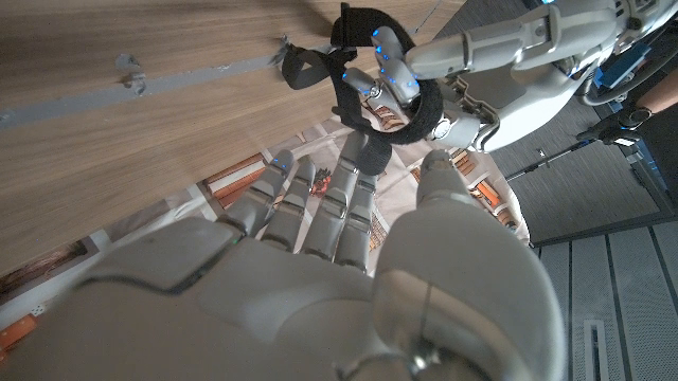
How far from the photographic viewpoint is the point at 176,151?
0.330 meters

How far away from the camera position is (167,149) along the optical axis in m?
0.314

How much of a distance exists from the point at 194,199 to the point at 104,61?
311 mm

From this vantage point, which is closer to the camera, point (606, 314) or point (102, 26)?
point (102, 26)

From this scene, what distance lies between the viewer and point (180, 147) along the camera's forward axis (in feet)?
1.081

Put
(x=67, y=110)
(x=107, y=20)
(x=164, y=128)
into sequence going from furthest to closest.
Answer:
1. (x=164, y=128)
2. (x=67, y=110)
3. (x=107, y=20)

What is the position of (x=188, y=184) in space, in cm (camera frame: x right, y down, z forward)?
(-28.7, -2.4, 43.7)

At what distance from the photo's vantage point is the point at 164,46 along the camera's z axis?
7.83 inches

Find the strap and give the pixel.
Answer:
(364, 116)

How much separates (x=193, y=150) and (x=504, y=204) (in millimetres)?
1097

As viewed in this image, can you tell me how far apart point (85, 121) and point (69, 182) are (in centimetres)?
8.9

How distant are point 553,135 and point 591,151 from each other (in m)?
0.216

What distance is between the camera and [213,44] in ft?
0.752

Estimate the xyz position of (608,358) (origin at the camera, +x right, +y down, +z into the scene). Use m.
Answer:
(1.233, 0.684, 1.096)

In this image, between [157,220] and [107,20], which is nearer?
[107,20]

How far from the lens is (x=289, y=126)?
543mm

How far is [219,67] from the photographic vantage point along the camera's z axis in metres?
0.259

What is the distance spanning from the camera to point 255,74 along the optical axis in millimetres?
310
